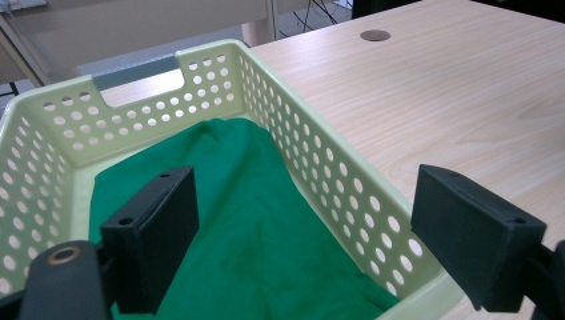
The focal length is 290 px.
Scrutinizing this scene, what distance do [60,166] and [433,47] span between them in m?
0.501

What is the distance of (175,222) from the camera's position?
0.266ft

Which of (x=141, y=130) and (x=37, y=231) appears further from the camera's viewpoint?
(x=141, y=130)

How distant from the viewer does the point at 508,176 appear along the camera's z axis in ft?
0.820

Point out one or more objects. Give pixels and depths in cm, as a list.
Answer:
- basket wall [320,166]: 20.6 cm
- cloth [247,226]: 20.9 cm

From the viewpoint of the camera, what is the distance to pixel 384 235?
0.160 meters

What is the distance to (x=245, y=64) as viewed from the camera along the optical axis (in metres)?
0.288

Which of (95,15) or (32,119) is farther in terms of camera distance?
(95,15)

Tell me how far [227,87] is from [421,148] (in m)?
0.216

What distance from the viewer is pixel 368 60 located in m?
0.421

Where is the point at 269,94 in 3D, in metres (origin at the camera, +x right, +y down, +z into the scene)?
(-0.011, -0.058, 0.254)

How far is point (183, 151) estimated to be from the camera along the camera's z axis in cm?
25.3

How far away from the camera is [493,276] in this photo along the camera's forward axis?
0.066m

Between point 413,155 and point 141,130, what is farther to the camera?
point 141,130

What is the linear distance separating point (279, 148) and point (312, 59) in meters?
0.220

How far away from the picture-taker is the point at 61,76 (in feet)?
4.644

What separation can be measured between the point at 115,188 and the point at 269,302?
163 millimetres

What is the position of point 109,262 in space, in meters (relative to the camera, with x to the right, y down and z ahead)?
(-0.038, 0.022, 0.063)
